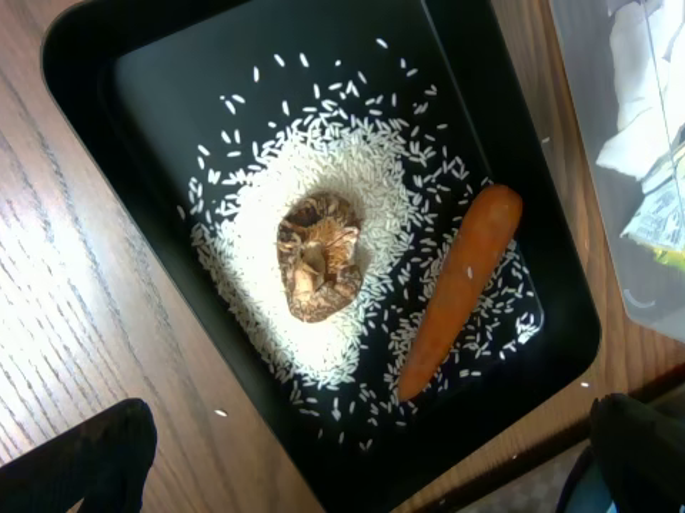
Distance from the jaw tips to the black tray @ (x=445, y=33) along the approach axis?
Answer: about 8.0 in
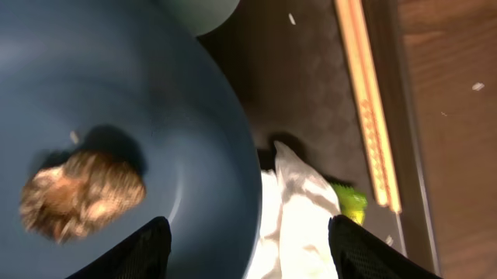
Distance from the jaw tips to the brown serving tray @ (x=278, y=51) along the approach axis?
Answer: about 3.5 in
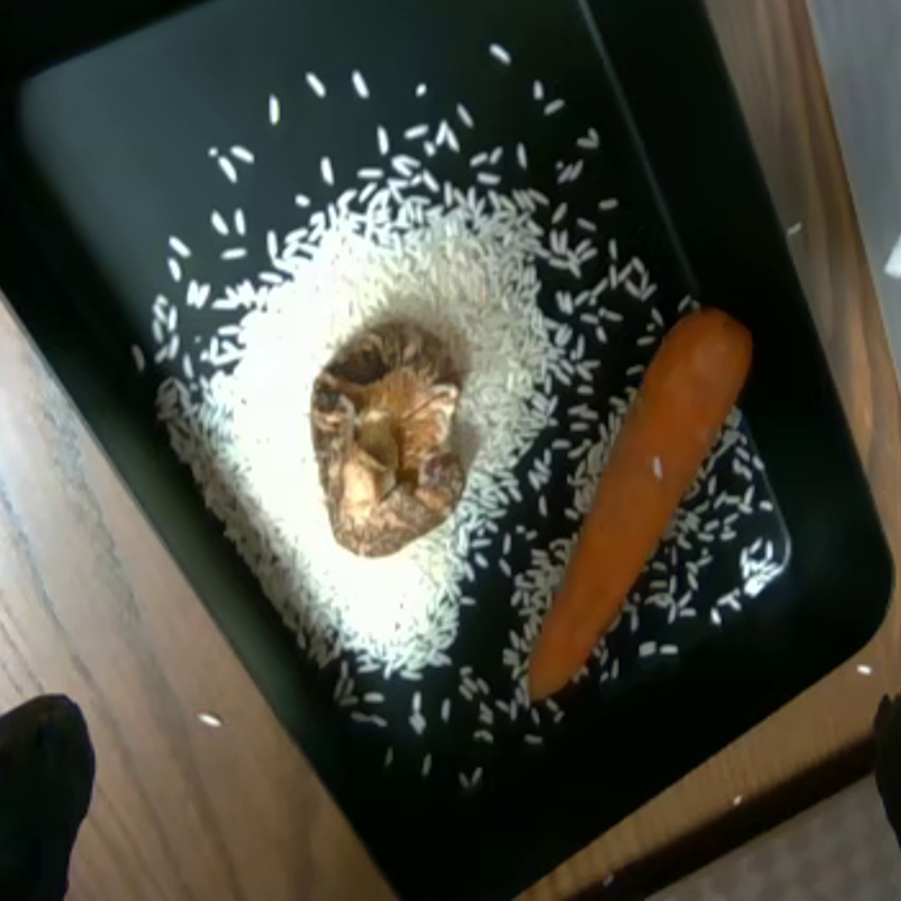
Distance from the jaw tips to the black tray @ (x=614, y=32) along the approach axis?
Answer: about 8.0 in
